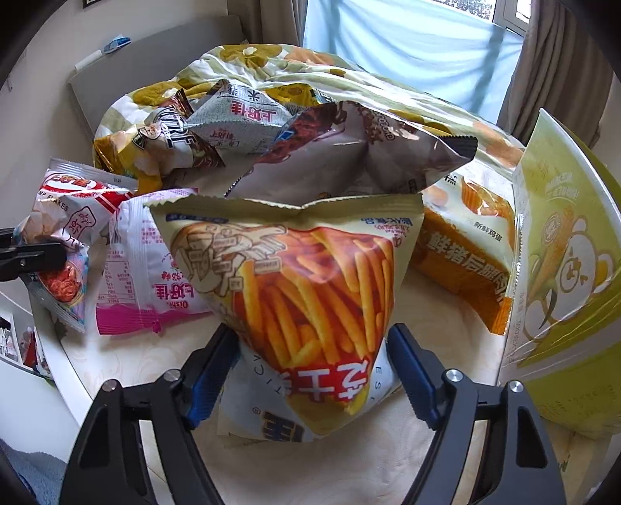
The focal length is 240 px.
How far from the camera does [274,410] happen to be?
0.274 ft

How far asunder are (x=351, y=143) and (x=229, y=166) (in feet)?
0.530

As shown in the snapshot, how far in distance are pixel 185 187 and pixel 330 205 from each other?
0.181 m

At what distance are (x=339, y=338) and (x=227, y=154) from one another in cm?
20.3

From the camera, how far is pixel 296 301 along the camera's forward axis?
6.4 centimetres

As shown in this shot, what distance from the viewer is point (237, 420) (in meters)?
0.090

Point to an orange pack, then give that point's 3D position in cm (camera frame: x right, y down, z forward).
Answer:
(462, 256), at (8.1, -0.4, 10.9)

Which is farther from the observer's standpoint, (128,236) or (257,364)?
(128,236)

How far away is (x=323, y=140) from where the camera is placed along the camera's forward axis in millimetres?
91

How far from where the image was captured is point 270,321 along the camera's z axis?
0.063 m

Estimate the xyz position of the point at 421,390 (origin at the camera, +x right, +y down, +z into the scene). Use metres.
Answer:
(0.038, 0.044, 0.068)

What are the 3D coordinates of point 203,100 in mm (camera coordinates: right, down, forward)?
(-106, -162, 175)

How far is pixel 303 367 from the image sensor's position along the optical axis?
0.061 meters

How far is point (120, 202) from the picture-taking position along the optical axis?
12.7cm

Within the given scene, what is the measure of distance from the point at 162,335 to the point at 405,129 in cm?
17.6

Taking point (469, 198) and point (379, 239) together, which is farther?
point (469, 198)

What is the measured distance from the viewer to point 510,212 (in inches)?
4.25

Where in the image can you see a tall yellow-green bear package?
(563, 272)

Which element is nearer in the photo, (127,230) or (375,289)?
(375,289)
